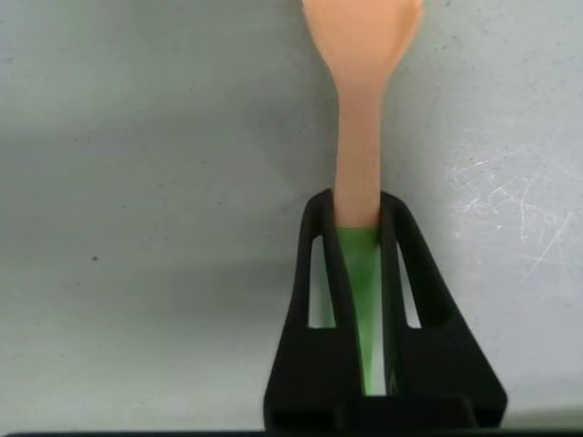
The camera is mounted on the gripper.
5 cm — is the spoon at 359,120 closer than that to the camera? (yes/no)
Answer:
no
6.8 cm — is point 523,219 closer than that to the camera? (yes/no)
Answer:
no
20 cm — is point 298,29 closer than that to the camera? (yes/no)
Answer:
yes
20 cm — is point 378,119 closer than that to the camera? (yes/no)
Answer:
yes
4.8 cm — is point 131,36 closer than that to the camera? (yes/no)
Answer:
no
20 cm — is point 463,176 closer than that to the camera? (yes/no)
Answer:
yes
